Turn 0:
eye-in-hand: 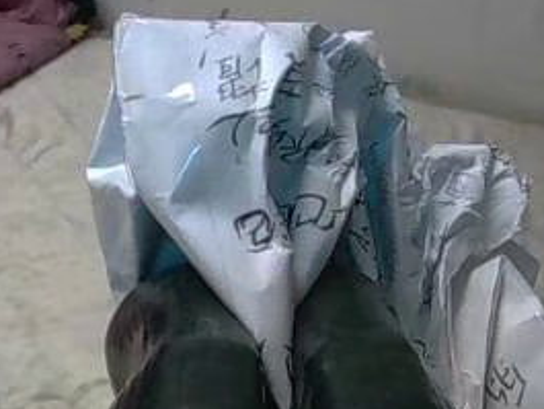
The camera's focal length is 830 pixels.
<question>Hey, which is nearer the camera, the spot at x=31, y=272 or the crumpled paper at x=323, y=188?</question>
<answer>crumpled paper at x=323, y=188</answer>
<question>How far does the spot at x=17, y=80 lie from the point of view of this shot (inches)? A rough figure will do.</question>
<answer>44</answer>
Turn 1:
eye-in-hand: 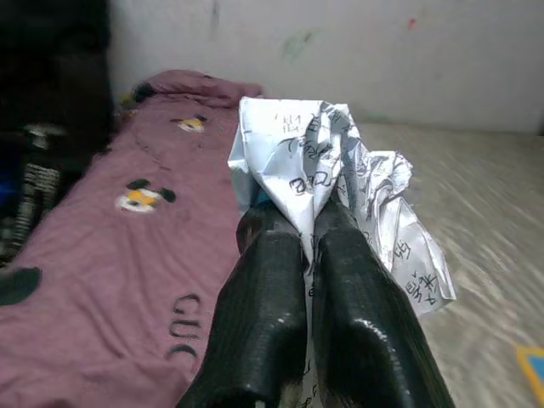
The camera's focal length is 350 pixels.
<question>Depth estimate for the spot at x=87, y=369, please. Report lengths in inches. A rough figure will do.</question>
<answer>15</answer>
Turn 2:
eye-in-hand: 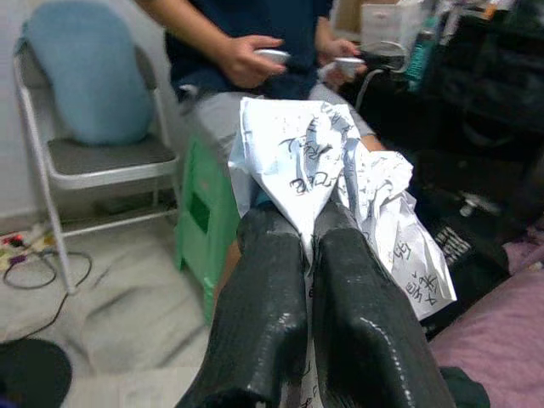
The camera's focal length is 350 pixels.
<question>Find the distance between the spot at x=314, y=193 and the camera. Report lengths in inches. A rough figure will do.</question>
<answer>3</answer>
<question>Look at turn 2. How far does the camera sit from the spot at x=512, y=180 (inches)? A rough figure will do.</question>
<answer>35</answer>
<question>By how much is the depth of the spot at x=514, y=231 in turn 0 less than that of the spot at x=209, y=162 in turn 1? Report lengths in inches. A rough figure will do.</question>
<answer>31</answer>
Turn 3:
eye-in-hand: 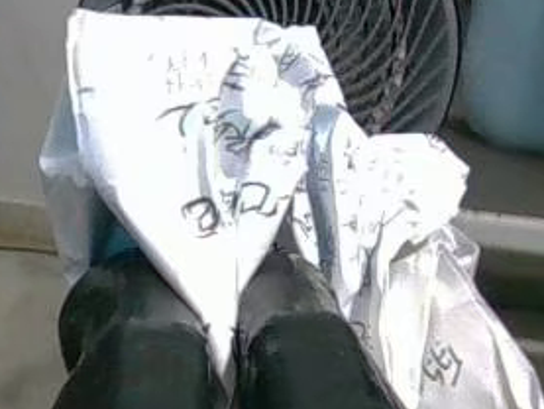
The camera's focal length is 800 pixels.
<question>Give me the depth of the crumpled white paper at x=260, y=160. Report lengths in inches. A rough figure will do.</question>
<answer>4</answer>
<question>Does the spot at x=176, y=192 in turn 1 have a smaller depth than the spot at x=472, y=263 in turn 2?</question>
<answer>yes</answer>
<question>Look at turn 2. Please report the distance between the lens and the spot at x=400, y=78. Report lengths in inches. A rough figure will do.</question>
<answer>45</answer>
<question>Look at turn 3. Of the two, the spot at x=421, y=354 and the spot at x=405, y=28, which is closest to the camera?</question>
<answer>spot at x=421, y=354</answer>
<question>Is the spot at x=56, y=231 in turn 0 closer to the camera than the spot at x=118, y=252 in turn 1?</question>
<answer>no</answer>
